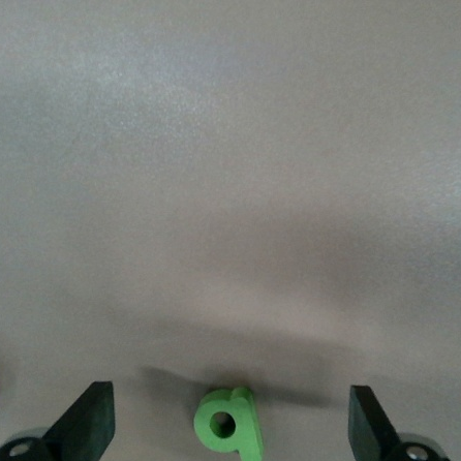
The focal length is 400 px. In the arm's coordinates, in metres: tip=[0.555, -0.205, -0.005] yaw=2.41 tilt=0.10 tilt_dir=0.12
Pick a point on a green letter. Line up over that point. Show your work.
Green letter: pixel (232, 424)
Going straight down, the gripper lands at: (232, 404)
Error right in the picture ≈ 0.000 m
Error up in the picture ≈ -0.009 m
Picture right, in the arm's axes = (cos(yaw), sin(yaw)) = (cos(2.41), sin(2.41)) = (-0.744, 0.668)
Picture up, in the arm's axes = (-sin(yaw), cos(yaw)) = (-0.668, -0.744)
Move = error right × picture right + error up × picture up = 0.000 × (-0.744, 0.668) + (-0.009) × (-0.668, -0.744) = (0.006, 0.007) m
Goal = tip + move = (0.555, -0.205) + (0.006, 0.007) = (0.561, -0.198) m
Distance to move = √(0.006² + 0.007²) = 0.009 m
Already lined up (within 0.02 m)? 0.009 < 0.02, so yes
